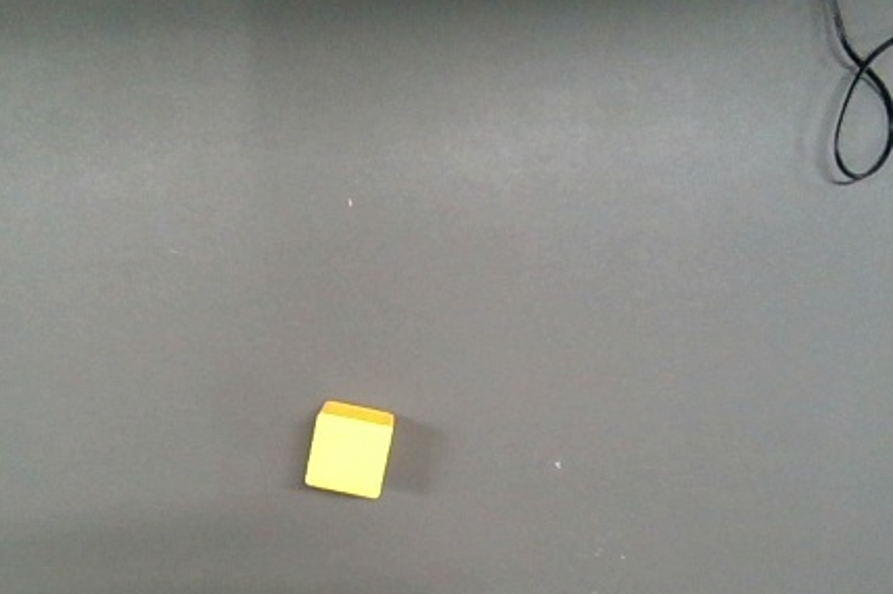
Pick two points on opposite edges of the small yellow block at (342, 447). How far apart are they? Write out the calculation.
True span ≈ 5.0 cm
Endpoints: (312, 441), (388, 457)
Apparent span = sqrt((388 - 312)^2 + (457 - 441)^2) = 78 px
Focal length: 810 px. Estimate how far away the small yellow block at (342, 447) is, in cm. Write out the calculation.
Depth = focal length * true span / apparent span = 810 * 5.0 / 78 = 51.9 cm
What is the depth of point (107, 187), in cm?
55.7
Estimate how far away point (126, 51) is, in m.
0.54
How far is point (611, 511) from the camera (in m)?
0.59
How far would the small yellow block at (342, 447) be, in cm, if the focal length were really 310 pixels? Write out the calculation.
Depth = focal length * true span / apparent span = 310 * 5.0 / 78 = 19.9 cm
